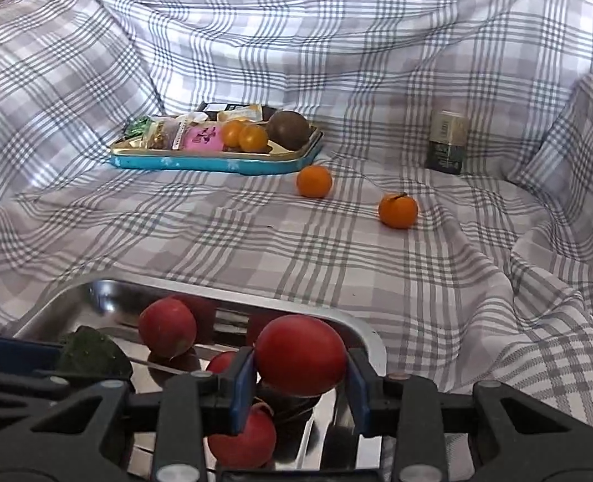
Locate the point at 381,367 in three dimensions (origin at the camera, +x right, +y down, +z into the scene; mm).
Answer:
(52, 77, 241)

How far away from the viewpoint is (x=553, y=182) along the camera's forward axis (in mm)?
490

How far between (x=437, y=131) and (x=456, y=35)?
157mm

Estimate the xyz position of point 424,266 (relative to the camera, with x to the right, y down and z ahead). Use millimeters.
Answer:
(114, 22, 358)

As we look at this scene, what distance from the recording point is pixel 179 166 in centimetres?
54.7

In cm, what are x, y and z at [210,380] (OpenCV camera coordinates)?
(-2.2, 3.5, 9.8)

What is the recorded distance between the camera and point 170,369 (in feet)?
0.870

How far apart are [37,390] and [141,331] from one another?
168 mm

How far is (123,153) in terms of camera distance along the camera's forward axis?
1.844 feet

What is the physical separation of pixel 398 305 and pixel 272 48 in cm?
47.7

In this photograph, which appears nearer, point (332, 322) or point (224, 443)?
point (224, 443)

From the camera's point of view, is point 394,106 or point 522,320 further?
point 394,106

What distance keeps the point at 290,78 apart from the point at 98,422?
0.666 m

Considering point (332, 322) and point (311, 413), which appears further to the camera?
point (332, 322)

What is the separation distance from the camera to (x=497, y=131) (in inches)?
22.03

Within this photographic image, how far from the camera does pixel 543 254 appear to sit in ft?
1.145

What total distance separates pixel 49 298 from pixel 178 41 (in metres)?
0.543

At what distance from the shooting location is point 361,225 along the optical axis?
42.2 centimetres

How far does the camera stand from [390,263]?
360 millimetres

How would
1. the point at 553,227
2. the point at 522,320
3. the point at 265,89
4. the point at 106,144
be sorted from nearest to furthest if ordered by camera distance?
the point at 522,320, the point at 553,227, the point at 106,144, the point at 265,89

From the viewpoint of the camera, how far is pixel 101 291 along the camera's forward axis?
30.6 cm

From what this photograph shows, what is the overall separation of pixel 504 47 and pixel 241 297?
515 millimetres

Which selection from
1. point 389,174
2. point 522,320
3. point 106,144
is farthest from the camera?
point 106,144
